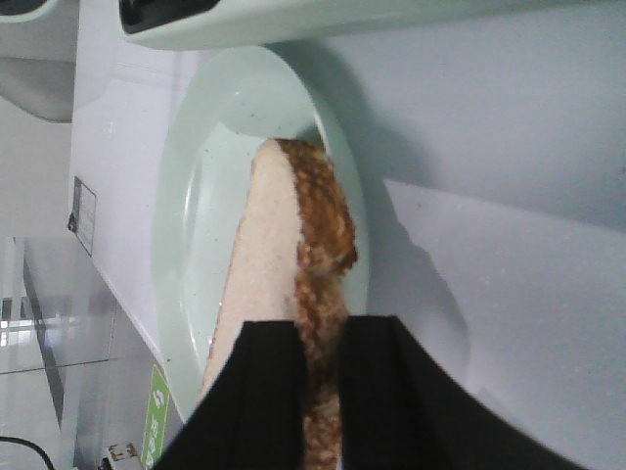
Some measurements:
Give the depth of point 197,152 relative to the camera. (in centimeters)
27.3 centimeters
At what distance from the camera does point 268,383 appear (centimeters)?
9.2 centimeters
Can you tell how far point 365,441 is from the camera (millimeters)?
79 millimeters
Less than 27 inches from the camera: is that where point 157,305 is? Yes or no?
yes
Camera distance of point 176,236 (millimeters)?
293 millimeters
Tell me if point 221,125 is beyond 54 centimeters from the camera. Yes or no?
no
